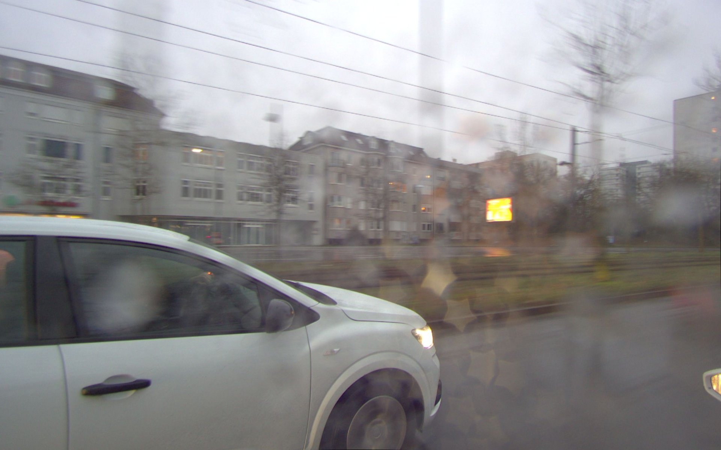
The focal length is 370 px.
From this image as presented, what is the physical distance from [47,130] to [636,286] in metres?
44.9

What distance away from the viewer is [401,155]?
184 feet

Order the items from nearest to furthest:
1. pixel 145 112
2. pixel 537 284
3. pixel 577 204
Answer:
pixel 145 112 → pixel 537 284 → pixel 577 204

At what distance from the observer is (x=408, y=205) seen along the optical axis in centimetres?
5891

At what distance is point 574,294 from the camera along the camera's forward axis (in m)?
7.52

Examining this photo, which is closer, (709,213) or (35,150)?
(35,150)

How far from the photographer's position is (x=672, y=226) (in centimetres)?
5916

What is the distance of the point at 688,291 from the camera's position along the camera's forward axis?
9211 mm

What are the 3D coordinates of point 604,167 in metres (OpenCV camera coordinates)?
(6.18, -1.48, 9.47)

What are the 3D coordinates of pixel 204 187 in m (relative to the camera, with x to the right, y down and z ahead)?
(-16.29, -3.95, 37.91)

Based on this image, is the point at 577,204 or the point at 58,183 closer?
the point at 58,183

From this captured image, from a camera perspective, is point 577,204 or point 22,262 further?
point 577,204

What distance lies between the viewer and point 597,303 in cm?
750

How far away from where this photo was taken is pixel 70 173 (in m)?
35.2

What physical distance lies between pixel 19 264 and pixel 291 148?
44.5 meters

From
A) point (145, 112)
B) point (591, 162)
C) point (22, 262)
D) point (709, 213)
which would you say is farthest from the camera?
point (709, 213)

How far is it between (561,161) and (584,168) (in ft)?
57.2

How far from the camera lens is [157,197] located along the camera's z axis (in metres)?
35.3

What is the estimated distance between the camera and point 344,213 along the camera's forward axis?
50900 mm

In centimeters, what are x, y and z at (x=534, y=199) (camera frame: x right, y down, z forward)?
(2129, -343, 4603)

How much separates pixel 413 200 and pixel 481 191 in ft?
34.6

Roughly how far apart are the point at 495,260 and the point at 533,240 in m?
32.2

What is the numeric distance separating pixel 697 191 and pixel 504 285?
33982 millimetres
